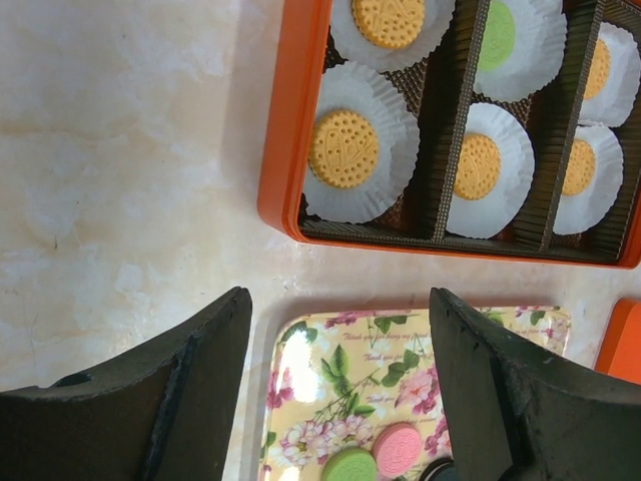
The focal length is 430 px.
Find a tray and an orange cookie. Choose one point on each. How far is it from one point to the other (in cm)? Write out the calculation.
Tray: pixel (433, 84), depth ≈ 28.7 cm
Orange cookie: pixel (345, 145), depth ≈ 26.9 cm
Gap across the image ≈ 7.4 cm
Depth gap = 28.7 - 26.9 = 1.8 cm
Distance = √(gap across the image² + depth gap²) = √(7.4² + 1.8²) = 7.6 cm
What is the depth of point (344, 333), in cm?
31.3
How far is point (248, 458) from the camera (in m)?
0.302
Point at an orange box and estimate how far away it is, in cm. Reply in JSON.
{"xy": [610, 248], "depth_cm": 38.1}
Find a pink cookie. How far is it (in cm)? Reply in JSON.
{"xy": [398, 446], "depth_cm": 34.7}
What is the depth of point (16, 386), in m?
0.230
